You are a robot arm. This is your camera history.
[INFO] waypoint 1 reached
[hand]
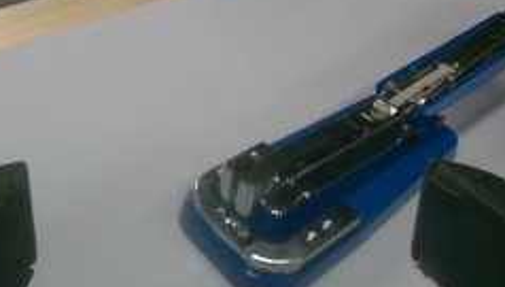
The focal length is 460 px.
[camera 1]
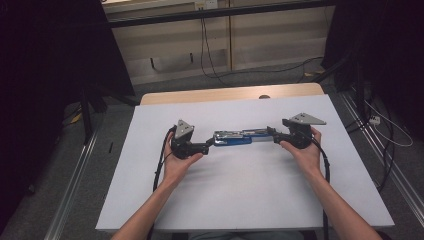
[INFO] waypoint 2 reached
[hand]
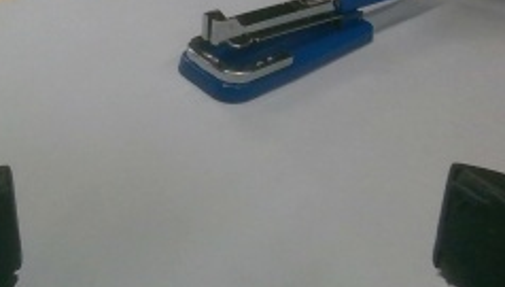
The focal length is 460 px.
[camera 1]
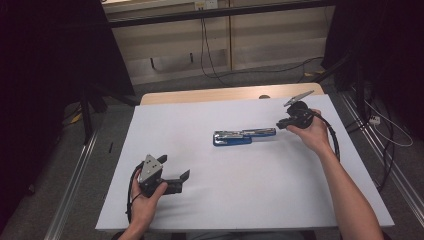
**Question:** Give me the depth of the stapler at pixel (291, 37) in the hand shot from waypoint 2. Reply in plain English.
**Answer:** 29.1 cm or so.

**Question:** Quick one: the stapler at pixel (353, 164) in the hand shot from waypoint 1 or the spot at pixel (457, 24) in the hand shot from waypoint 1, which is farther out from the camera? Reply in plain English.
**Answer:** Farther: the spot at pixel (457, 24) in the hand shot from waypoint 1

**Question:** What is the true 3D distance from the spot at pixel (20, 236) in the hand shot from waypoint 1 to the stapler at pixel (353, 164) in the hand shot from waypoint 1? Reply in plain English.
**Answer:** Roughly 13.6 cm in a straight line.

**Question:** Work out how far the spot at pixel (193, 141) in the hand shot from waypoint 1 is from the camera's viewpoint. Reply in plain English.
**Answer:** 22.4 cm.

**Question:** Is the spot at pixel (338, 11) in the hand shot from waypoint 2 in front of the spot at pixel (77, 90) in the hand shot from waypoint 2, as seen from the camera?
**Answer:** no

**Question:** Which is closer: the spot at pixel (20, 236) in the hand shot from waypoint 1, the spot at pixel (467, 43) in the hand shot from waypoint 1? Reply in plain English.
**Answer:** the spot at pixel (20, 236) in the hand shot from waypoint 1

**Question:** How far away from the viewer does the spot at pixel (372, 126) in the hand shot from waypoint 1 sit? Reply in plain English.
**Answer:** 19.8 cm, roughly.

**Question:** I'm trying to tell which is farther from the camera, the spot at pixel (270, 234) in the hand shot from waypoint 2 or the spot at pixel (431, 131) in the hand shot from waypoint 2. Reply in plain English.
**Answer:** That's the spot at pixel (431, 131) in the hand shot from waypoint 2.

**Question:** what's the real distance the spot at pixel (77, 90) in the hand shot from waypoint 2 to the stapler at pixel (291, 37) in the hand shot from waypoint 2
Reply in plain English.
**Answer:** Just about 13.4 cm.

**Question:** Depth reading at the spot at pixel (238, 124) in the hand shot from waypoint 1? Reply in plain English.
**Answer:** About 23.8 cm from the camera.

